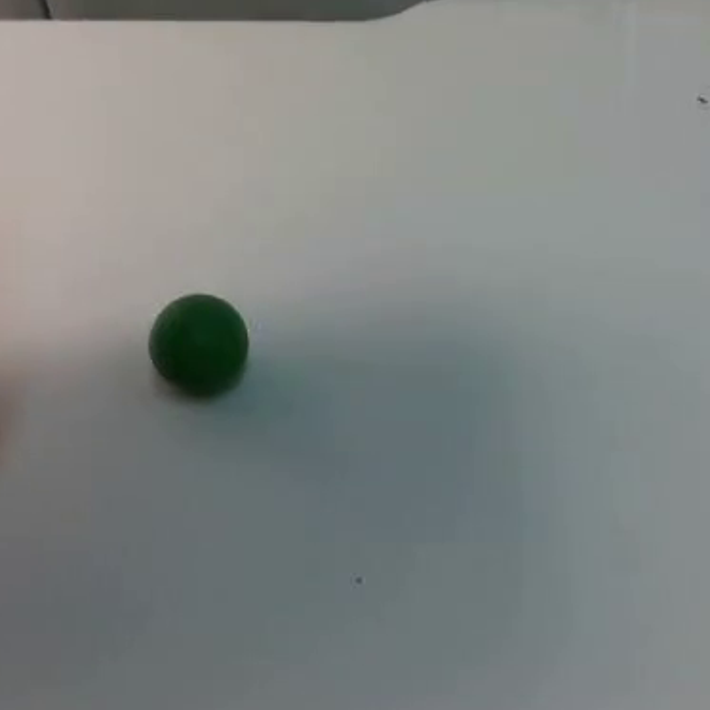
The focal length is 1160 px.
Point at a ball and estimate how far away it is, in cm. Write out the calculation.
Position in the image: (200, 341)
Edge pixels: (198, 294), (198, 398)
Span in pixels = 398 - 294 = 104 px
True span ≈ 4.8 cm
Depth = focal length * true span / span in pixels = 1160 * 4.8 / 104 = 53.5 cm
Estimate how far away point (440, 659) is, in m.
0.436
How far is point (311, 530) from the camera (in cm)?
47.7
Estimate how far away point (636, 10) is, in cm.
73.7
